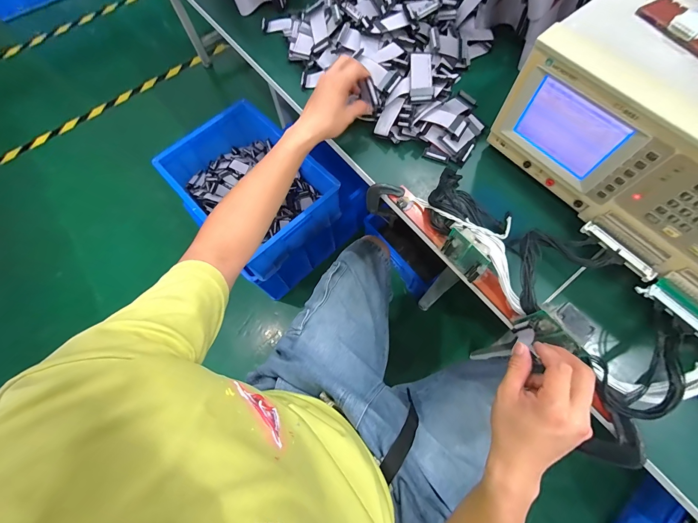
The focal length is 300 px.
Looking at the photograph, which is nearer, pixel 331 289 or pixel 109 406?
pixel 109 406

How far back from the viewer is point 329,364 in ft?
1.764

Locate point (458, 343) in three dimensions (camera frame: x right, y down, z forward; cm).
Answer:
(40.5, 30.4, 111.7)

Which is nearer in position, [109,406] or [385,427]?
[109,406]

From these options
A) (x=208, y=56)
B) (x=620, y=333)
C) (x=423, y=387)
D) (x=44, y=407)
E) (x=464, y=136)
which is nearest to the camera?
(x=44, y=407)

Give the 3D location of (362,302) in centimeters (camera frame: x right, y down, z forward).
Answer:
(2.9, 8.6, 62.9)

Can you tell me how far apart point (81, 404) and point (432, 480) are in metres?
0.455

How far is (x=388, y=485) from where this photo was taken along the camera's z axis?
43.0cm

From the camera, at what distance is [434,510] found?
1.412ft

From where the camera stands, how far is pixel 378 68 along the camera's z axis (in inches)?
20.11

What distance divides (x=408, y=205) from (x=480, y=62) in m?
0.361

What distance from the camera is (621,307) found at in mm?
427

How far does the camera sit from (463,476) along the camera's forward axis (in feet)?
1.464

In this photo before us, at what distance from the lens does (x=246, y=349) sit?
3.894 ft

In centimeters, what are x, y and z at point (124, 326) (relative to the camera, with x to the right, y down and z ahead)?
(-19.6, 5.7, 26.3)

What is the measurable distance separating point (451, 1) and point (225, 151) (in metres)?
0.796

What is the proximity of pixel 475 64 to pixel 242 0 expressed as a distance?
0.521 metres

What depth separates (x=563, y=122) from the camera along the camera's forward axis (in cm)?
40.1

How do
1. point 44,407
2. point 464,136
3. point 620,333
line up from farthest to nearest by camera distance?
1. point 464,136
2. point 620,333
3. point 44,407

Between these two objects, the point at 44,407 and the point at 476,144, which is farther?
the point at 476,144

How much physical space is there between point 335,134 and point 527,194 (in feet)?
1.068

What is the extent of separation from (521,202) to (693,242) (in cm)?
19.7

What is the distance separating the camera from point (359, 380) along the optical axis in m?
0.534
